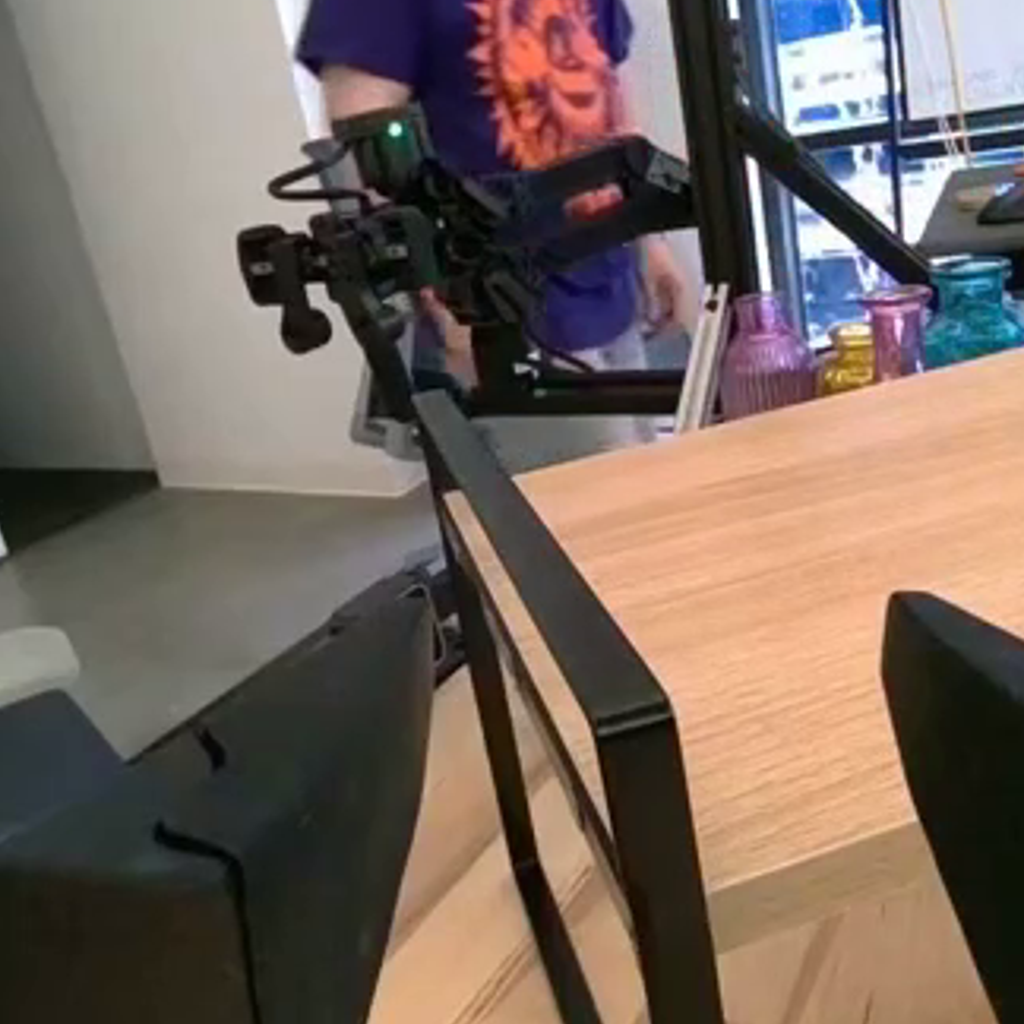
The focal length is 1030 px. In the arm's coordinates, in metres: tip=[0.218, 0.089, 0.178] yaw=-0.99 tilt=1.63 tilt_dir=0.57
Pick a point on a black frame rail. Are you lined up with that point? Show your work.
Black frame rail: pixel (649, 858)
Spot straight below the gripper: (719, 1008)
Error right in the image ≈ -0.006 m
Error up in the image ≈ 0.016 m
Image right, in the arm's axes = (cos(yaw), sin(yaw)) = (cos(-0.99), sin(-0.99)) = (0.549, -0.836)
Image up, in the arm's axes = (-sin(yaw), cos(yaw)) = (0.836, 0.549)
Move = error right · image right + error up · image up = -0.006 · (0.549, -0.836) + 0.016 · (0.836, 0.549) = (0.010, 0.014) m
New position = tip + move = (0.218, 0.089) + (0.010, 0.014) = (0.228, 0.103) m
Distance to move = √(0.010² + 0.014²) = 0.017 m
Lined up (within 0.02 m)? 0.017 < 0.02, so yes
